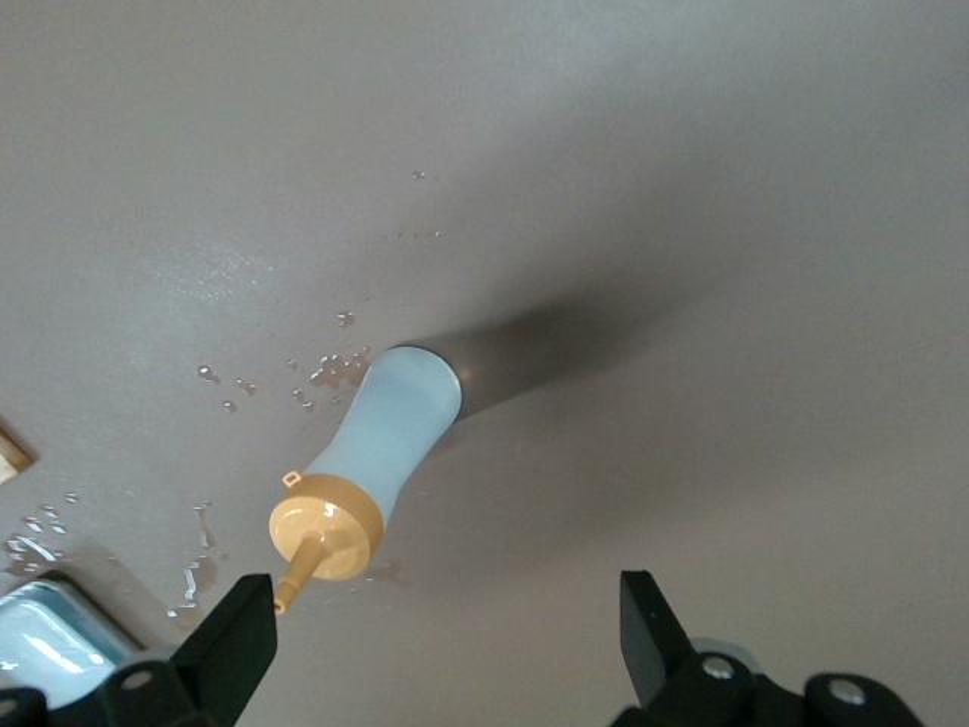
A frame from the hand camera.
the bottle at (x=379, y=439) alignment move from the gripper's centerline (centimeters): left by 4.8 / up by 0.0
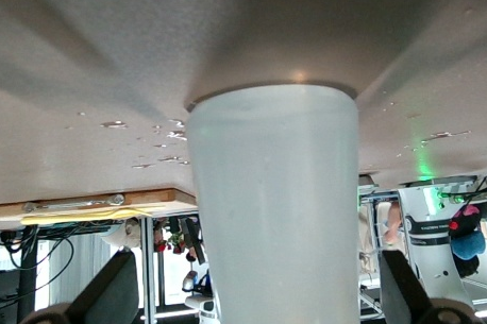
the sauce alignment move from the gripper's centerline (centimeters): right by 0.7 / up by 2.3
